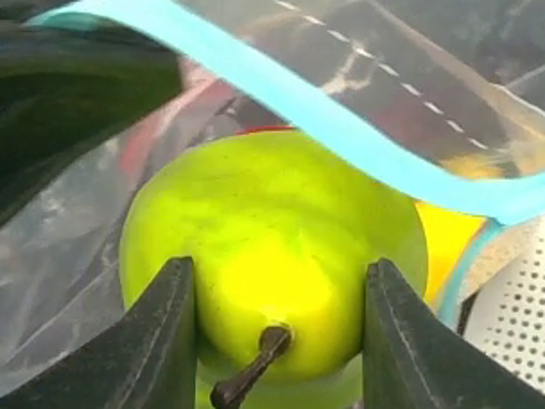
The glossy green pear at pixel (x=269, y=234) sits 14.2 cm from the camera.
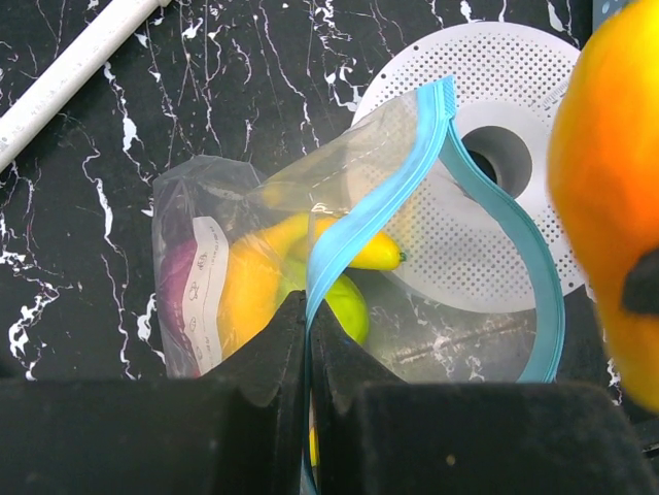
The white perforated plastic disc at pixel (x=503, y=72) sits 30.7 cm from the camera.
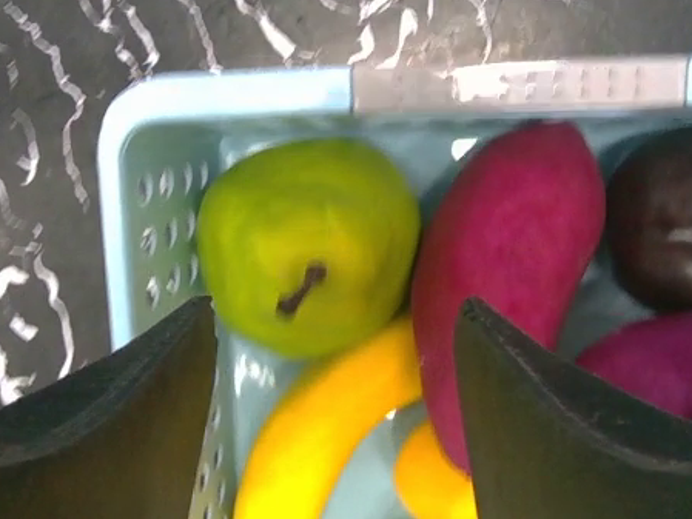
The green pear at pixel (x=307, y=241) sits 18.1 cm from the camera.
